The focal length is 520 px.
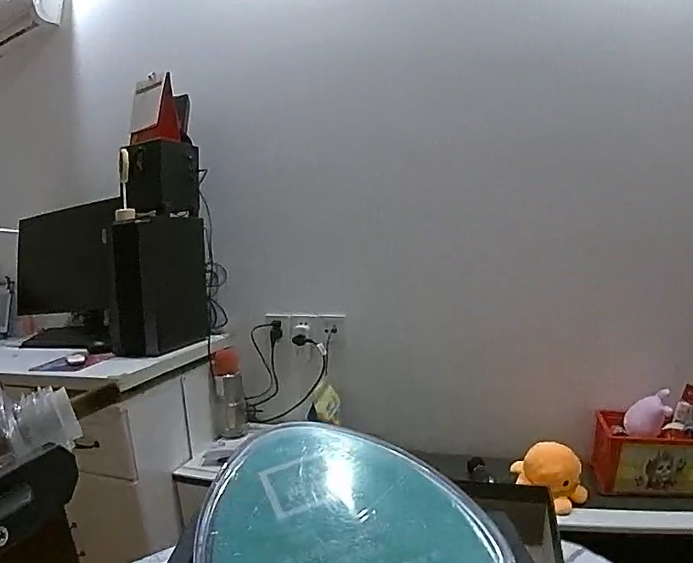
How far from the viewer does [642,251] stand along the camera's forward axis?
1.268m

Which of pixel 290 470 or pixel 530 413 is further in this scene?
pixel 530 413

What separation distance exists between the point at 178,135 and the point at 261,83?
307 mm

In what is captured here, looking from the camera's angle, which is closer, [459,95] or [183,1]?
[459,95]

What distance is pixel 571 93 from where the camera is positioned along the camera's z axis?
4.255 feet

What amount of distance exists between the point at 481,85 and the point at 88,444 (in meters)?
1.391

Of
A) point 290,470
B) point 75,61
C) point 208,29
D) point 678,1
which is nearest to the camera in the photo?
point 290,470

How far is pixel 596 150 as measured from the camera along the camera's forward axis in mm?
1288

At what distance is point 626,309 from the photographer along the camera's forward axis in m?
1.286

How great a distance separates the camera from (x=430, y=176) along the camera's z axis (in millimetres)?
1416

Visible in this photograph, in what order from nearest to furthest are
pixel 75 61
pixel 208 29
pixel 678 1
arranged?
pixel 678 1 < pixel 208 29 < pixel 75 61

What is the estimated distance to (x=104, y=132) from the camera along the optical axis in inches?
67.62

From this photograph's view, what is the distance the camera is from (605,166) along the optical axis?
1.284 meters

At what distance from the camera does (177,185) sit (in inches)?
55.29

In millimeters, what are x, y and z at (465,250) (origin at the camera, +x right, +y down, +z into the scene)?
(320, -89, 1399)

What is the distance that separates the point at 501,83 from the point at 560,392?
2.865 feet

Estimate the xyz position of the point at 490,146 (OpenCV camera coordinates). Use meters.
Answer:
(0.385, -0.380, 1.367)

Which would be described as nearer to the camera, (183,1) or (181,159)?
(181,159)

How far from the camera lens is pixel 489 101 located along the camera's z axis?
1.359 m

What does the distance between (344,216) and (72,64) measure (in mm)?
1313

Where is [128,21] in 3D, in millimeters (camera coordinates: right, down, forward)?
(-789, -1012, 1671)

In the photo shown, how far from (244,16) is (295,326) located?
102.8cm

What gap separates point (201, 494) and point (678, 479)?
4.027 ft
